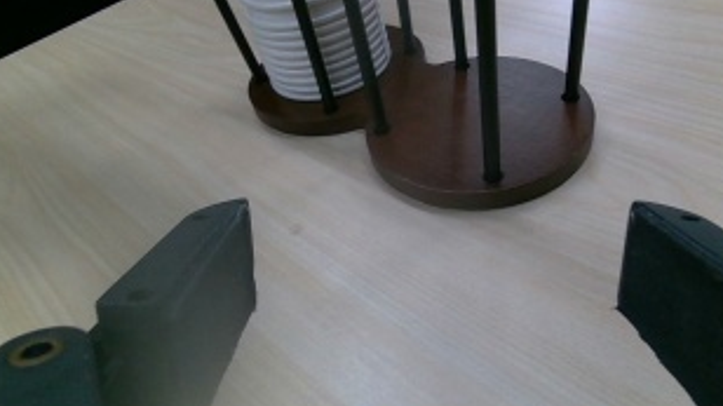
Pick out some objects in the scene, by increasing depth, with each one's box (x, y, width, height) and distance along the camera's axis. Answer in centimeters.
white paper cup: [258, 21, 129, 49]; 25.9 cm
white paper cup: [270, 38, 120, 63]; 27.1 cm

